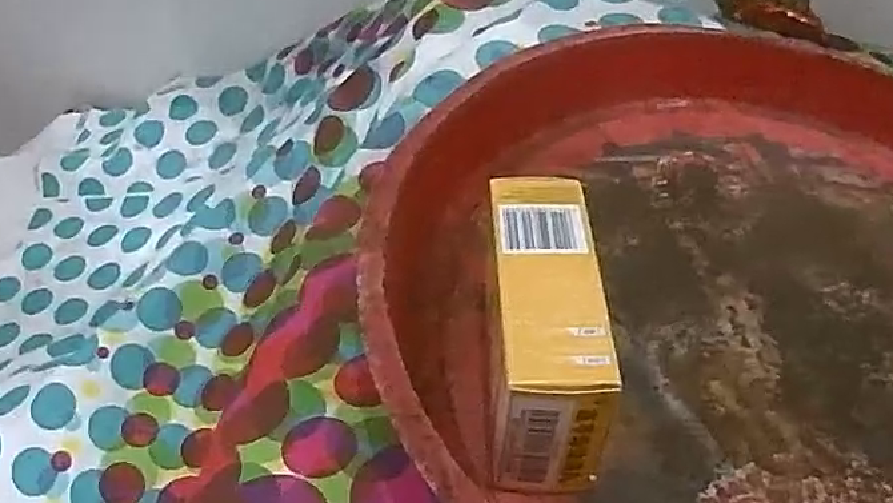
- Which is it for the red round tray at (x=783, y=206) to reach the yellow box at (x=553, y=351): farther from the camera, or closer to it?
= closer
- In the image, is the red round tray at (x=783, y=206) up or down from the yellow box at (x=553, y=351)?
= up
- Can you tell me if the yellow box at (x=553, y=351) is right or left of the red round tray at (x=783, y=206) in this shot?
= left
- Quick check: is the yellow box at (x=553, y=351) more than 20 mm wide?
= yes
